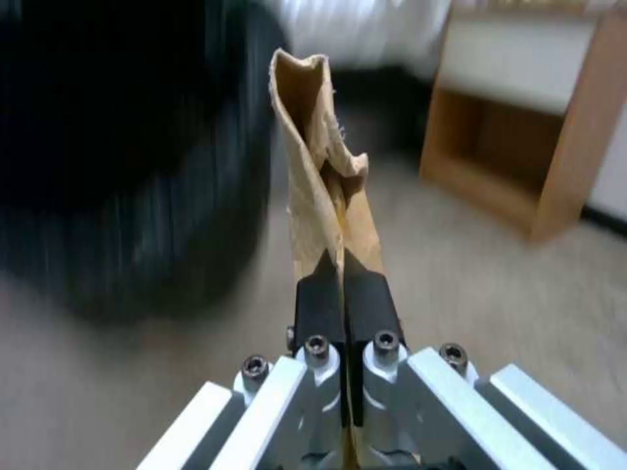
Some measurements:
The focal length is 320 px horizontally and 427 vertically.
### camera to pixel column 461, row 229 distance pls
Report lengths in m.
roughly 0.902 m

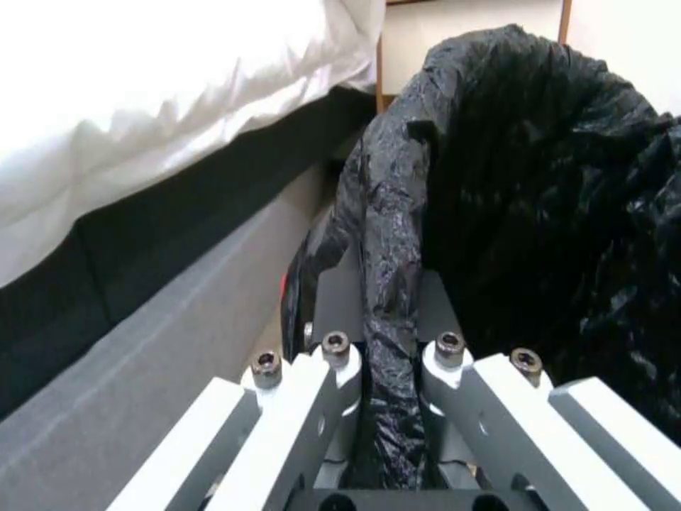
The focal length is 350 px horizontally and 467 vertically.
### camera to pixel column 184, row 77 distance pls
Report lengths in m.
roughly 0.362 m

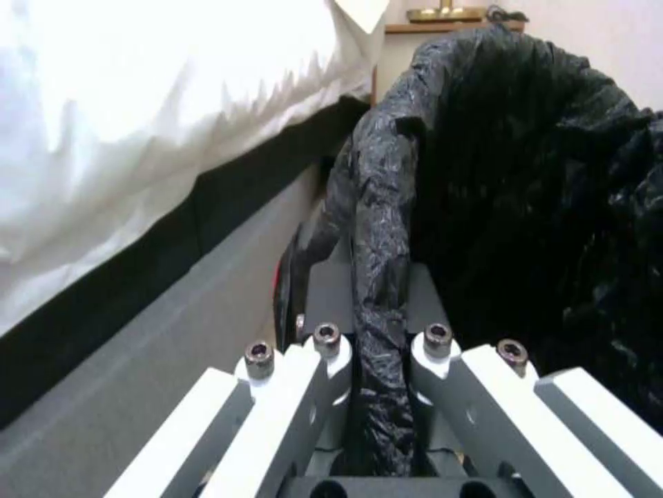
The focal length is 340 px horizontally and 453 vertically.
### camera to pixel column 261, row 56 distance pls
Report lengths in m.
roughly 0.519 m

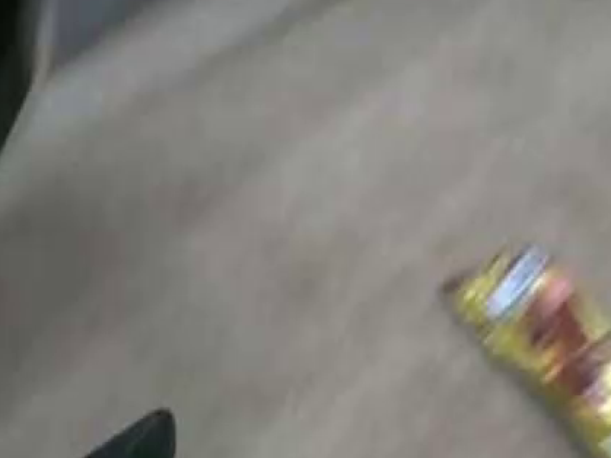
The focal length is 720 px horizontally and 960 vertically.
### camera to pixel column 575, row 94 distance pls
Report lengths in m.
roughly 0.674 m

